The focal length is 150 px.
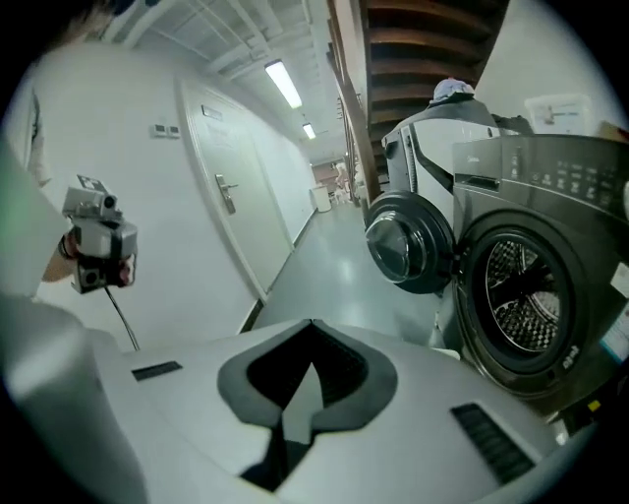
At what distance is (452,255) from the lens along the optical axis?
15.53 inches

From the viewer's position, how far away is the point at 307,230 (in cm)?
305.7

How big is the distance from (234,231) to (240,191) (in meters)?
0.42

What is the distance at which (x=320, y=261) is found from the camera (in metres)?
1.73

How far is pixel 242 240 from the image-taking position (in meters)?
1.19

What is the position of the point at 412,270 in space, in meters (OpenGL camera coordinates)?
(0.370, -0.079, -0.505)

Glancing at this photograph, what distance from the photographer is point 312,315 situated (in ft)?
3.36

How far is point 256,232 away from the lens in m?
1.40

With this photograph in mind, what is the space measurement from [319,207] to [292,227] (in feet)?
7.25

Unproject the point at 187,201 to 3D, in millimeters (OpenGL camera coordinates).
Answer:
(-790, 298, -721)

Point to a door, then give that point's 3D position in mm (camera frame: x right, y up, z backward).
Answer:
(222, 198), at (-733, 405, -1026)

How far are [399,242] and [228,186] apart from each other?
51.33 inches

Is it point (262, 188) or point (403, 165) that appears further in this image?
point (262, 188)

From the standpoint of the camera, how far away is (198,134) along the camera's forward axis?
2.532ft

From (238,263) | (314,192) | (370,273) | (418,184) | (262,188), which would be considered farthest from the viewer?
(314,192)

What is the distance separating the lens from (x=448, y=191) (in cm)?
52.2

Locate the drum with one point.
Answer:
(520, 295)

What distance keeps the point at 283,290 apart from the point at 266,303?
0.20 m

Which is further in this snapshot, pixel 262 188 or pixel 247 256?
pixel 262 188
